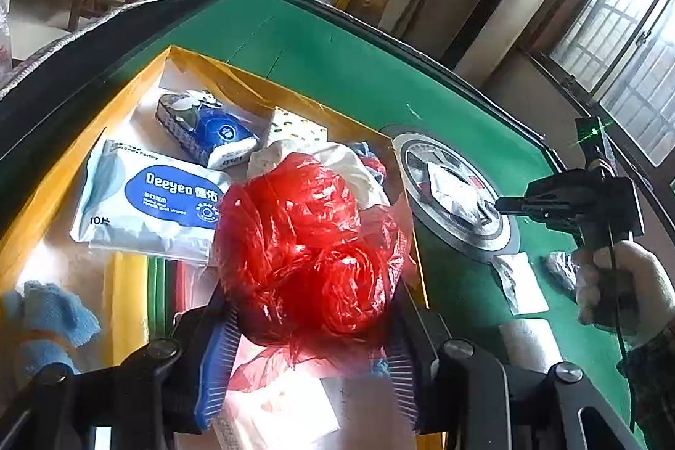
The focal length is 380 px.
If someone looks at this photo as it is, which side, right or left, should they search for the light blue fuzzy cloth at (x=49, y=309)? Left.
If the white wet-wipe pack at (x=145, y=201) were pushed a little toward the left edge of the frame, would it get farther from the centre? Yes.
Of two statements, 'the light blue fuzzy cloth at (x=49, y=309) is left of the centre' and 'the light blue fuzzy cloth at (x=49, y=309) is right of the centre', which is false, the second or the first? The second.
